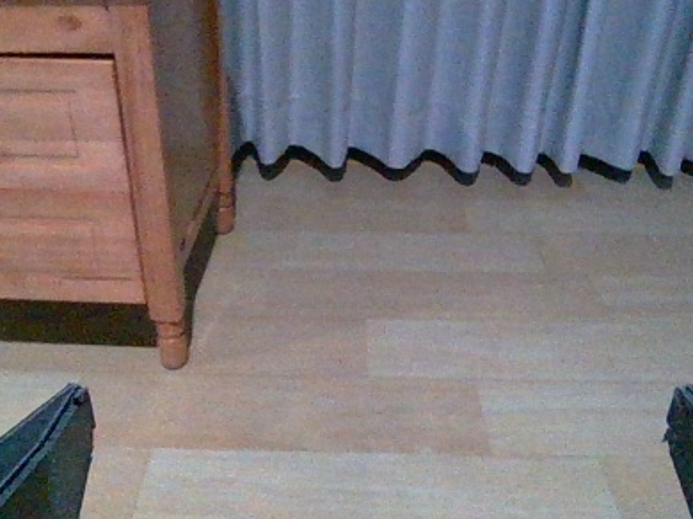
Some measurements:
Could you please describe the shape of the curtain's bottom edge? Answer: The bottom edge of the curtain is wavy, following its folds.
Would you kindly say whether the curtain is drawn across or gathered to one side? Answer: Drawn across
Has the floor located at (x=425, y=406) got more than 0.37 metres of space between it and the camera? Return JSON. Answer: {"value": true}
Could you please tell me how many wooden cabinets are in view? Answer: Just one
